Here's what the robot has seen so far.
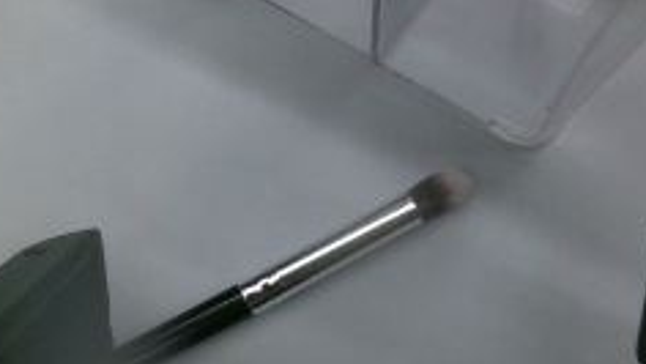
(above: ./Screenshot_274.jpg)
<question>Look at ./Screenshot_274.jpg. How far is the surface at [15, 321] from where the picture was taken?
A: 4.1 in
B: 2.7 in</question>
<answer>B</answer>
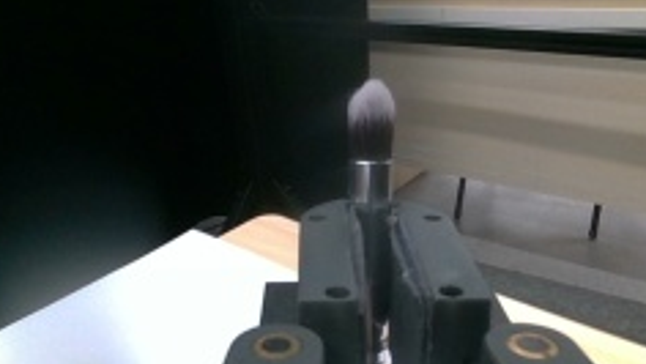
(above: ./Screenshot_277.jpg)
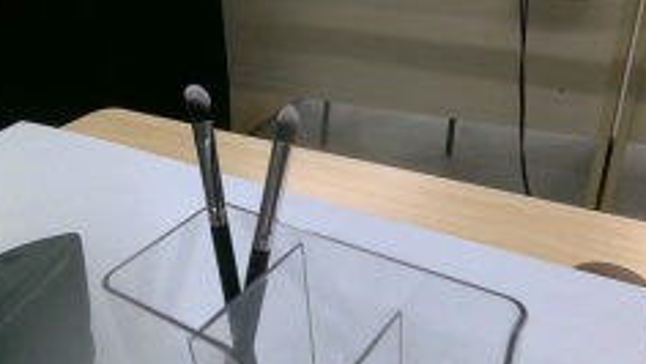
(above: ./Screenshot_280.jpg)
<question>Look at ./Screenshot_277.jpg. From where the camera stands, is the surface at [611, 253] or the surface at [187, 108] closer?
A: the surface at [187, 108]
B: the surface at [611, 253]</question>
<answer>A</answer>
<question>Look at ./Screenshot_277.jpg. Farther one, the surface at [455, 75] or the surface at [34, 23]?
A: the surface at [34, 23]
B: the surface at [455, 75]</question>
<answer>B</answer>
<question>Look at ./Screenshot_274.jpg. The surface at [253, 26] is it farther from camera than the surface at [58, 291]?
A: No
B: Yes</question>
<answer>B</answer>
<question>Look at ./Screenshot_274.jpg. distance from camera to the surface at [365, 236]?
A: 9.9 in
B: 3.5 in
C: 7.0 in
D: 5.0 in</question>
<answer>D</answer>
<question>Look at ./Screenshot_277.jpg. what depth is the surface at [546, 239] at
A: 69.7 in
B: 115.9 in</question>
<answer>A</answer>
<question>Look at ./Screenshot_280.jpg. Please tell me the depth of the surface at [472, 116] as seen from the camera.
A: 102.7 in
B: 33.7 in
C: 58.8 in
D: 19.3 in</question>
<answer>C</answer>
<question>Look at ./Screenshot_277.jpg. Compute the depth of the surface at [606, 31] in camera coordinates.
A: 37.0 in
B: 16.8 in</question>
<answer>A</answer>
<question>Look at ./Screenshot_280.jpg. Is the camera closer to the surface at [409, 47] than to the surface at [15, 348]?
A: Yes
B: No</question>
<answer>B</answer>
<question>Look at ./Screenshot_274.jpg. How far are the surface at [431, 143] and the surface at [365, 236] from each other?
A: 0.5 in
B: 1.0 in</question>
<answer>B</answer>
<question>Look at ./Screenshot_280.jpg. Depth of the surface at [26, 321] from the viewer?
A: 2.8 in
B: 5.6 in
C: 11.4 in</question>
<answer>A</answer>
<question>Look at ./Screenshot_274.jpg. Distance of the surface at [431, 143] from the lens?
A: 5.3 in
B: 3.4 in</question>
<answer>A</answer>
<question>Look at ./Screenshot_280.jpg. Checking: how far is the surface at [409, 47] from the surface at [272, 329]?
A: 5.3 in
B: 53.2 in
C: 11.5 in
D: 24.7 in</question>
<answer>B</answer>
